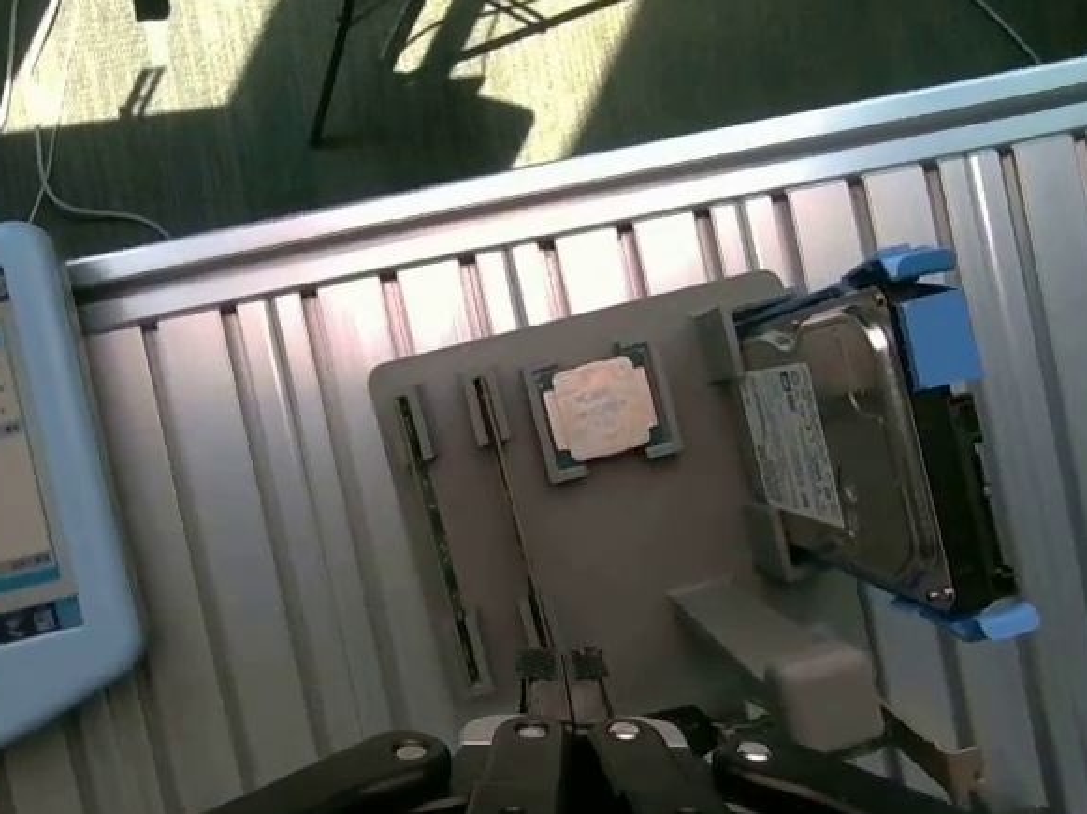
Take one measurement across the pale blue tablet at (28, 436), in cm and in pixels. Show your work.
Real span ≈ 22.2 cm
Opposite edges: (28, 227), (28, 730)
Apparent span = 730 - 227 = 503 px
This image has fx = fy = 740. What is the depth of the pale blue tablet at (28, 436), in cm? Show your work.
Depth = focal length × real span / apparent span = 740 × 22.2 / 503 = 32.7 cm
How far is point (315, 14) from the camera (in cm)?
119.3
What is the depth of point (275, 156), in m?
1.185
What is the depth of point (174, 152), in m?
1.183
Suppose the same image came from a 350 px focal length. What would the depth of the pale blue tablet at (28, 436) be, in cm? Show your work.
Depth = focal length × real span / apparent span = 350 × 22.2 / 503 = 15.4 cm
